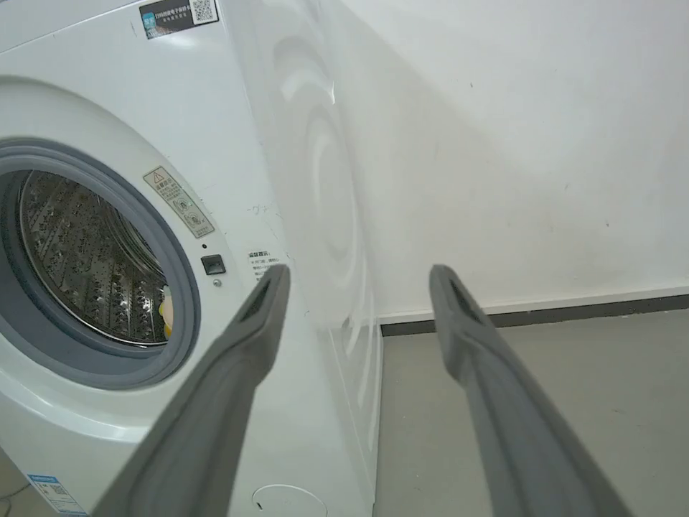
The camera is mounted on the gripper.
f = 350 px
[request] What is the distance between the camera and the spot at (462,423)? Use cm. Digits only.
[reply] 68.7
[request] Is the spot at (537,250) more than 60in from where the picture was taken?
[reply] No.
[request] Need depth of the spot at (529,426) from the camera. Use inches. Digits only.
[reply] 2.6
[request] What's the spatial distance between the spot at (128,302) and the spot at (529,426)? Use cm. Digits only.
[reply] 85.3
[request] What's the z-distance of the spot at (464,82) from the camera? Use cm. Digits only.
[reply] 70.9
